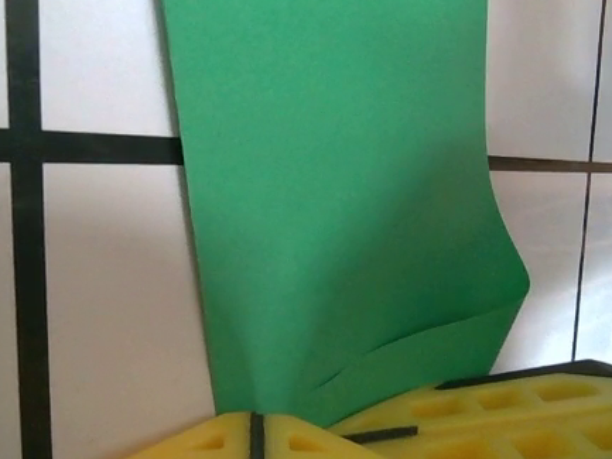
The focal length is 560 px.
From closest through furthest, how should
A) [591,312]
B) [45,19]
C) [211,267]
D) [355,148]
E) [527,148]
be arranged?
[45,19]
[211,267]
[355,148]
[527,148]
[591,312]

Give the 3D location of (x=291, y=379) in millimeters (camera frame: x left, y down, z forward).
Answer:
(3, 27, 101)

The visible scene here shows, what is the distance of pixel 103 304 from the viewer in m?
0.07

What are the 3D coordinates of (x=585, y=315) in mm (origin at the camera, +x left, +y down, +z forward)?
(-107, 33, 225)

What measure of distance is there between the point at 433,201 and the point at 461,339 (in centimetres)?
3.5

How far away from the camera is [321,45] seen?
99 mm

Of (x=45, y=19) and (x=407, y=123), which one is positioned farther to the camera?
(x=407, y=123)

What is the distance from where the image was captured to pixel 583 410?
4.10 inches

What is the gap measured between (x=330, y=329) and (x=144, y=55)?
60 millimetres

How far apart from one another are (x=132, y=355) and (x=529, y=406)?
0.249ft

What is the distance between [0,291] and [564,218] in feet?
0.60

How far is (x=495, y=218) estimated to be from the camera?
0.504 feet

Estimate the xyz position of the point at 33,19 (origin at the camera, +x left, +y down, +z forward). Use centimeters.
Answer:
(3.2, -2.5, 6.3)

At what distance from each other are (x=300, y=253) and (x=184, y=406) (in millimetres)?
33

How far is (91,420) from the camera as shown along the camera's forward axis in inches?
2.89

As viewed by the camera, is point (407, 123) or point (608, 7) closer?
point (407, 123)

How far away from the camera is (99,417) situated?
7.4cm

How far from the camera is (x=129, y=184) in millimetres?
75

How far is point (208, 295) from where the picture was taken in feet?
0.28

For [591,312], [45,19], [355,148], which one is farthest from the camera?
[591,312]

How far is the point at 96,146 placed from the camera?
0.232 feet

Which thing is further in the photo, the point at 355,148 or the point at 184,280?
the point at 355,148
